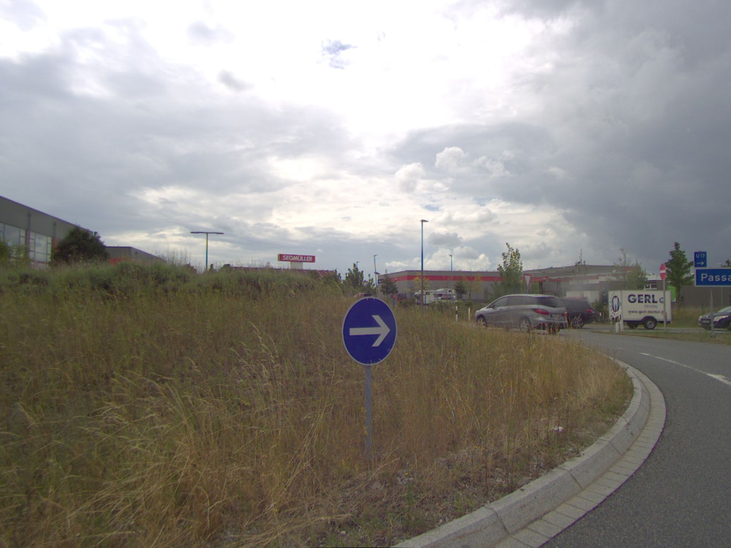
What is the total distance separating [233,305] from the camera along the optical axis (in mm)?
8537

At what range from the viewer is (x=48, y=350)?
5.27 meters

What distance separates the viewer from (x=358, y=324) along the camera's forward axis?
13.2 ft

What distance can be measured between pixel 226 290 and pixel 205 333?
2273 millimetres

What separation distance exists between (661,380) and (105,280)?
973 centimetres

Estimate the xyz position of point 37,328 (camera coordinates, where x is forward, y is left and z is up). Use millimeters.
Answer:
(5457, 4002, -641)

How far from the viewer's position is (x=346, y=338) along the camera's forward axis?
156 inches

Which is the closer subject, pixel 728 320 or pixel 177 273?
pixel 177 273

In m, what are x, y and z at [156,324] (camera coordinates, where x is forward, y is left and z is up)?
(6.57, 3.07, -0.71)

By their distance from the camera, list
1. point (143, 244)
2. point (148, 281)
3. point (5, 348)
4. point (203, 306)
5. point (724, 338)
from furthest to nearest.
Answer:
1. point (724, 338)
2. point (143, 244)
3. point (148, 281)
4. point (203, 306)
5. point (5, 348)

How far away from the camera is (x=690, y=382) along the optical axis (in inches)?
286

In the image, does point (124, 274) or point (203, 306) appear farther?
point (124, 274)

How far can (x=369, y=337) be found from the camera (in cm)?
411

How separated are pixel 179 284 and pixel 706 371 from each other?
9890 millimetres

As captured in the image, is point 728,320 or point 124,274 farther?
point 728,320

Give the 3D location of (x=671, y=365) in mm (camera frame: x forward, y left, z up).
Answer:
(9005, -6100, -1757)

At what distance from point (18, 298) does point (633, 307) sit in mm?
27027

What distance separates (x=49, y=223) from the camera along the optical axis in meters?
58.9

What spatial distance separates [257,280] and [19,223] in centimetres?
5668

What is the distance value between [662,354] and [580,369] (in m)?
5.07

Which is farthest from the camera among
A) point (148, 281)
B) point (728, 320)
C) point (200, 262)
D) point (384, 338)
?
point (728, 320)

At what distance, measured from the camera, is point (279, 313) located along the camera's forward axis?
25.8ft

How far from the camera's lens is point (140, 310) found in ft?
22.7
